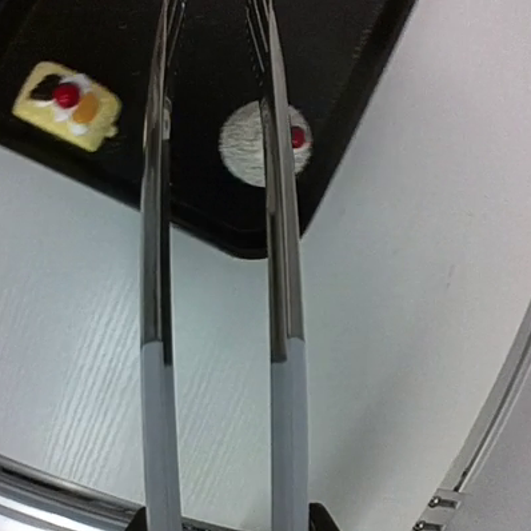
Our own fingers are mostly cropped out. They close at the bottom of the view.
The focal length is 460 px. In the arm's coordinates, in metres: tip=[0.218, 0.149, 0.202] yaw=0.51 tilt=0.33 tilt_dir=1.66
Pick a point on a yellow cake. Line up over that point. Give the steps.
Yellow cake: pixel (66, 104)
Spot straight below the gripper: (186, 325)
Offset right in the picture ≈ -0.061 m
Offset up in the picture ≈ 0.129 m
Picture right, in the arm's axes = (cos(yaw), sin(yaw)) = (cos(0.51), sin(0.51)) = (0.873, 0.488)
Picture up, in the arm's axes = (-sin(yaw), cos(yaw)) = (-0.488, 0.873)
Move = offset right · picture right + offset up · picture up = -0.061 · (0.873, 0.488) + 0.129 · (-0.488, 0.873) = (-0.116, 0.083) m
Target = tip + move = (0.218, 0.149) + (-0.116, 0.083) = (0.102, 0.232) m
Distance to move = √((-0.116)² + 0.083²) = 0.143 m
Lined up before moving (within 0.02 m)? 0.143 ≥ 0.02, so no
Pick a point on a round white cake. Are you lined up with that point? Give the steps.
Round white cake: pixel (243, 144)
Spot straight below the gripper: (186, 325)
Offset right in the picture ≈ 0.035 m
Offset up in the picture ≈ 0.111 m
Picture right, in the arm's axes = (cos(yaw), sin(yaw)) = (cos(0.51), sin(0.51)) = (0.873, 0.488)
Picture up, in the arm's axes = (-sin(yaw), cos(yaw)) = (-0.488, 0.873)
Move = offset right · picture right + offset up · picture up = 0.035 · (0.873, 0.488) + 0.111 · (-0.488, 0.873) = (-0.024, 0.114) m
Target = tip + move = (0.218, 0.149) + (-0.024, 0.114) = (0.194, 0.263) m
Distance to move = √((-0.024)² + 0.114²) = 0.116 m
Lined up (within 0.02 m)? 0.116 ≥ 0.02, so no
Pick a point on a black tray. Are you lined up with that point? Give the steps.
Black tray: pixel (351, 28)
Spot straight below the gripper: (186, 325)
Offset right in the picture ≈ 0.117 m
Offset up in the picture ≈ 0.204 m
Picture right, in the arm's axes = (cos(yaw), sin(yaw)) = (cos(0.51), sin(0.51)) = (0.873, 0.488)
Picture up, in the arm's axes = (-sin(yaw), cos(yaw)) = (-0.488, 0.873)
Move = offset right · picture right + offset up · picture up = 0.117 · (0.873, 0.488) + 0.204 · (-0.488, 0.873) = (0.003, 0.235) m
Target = tip + move = (0.218, 0.149) + (0.003, 0.235) = (0.221, 0.384) m
Distance to move = √(0.003² + 0.235²) = 0.235 m
Lined up (within 0.02 m)? 0.235 ≥ 0.02, so no
